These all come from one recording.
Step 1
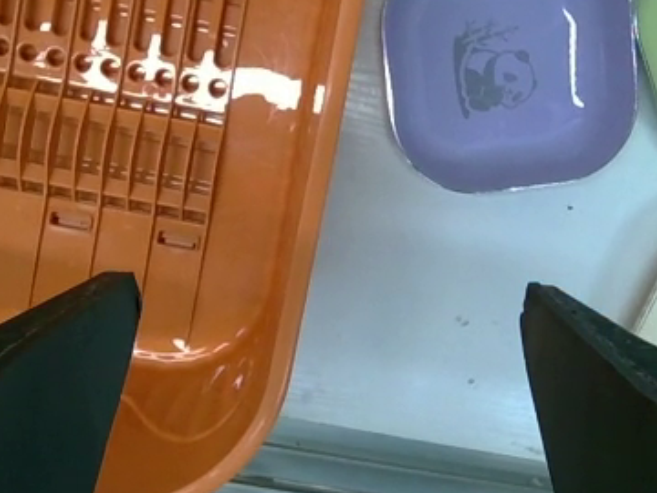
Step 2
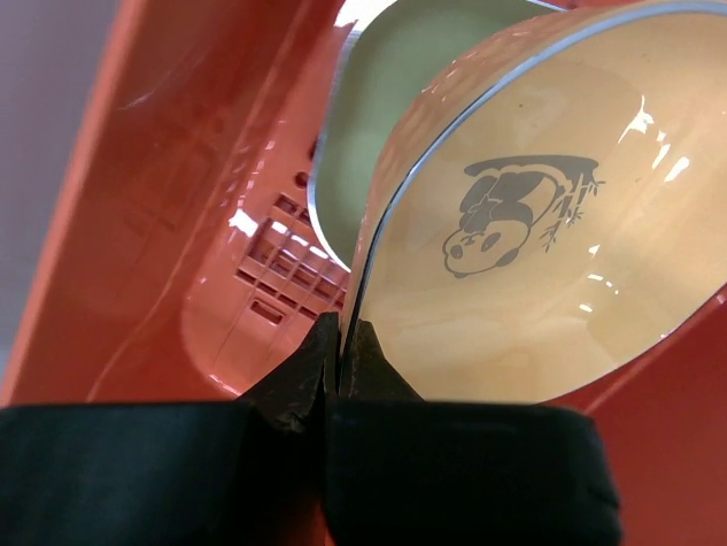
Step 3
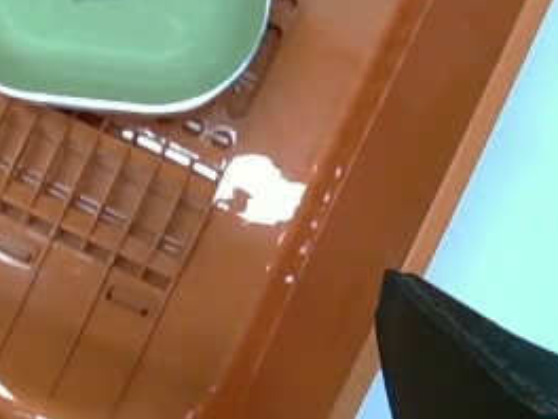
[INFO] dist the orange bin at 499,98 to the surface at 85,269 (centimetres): 21.9
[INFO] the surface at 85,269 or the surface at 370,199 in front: surface at 370,199
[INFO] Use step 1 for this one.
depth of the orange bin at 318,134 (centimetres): 27.6
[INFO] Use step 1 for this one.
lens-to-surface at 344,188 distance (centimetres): 44.3
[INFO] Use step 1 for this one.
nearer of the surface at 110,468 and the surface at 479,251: surface at 110,468
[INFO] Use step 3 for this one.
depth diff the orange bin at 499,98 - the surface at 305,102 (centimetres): -13.8
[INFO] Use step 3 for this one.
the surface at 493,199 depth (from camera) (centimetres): 45.3
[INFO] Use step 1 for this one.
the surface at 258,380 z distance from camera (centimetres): 31.5
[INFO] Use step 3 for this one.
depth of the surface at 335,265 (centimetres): 34.5
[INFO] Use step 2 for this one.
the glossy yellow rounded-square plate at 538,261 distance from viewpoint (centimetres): 17.9
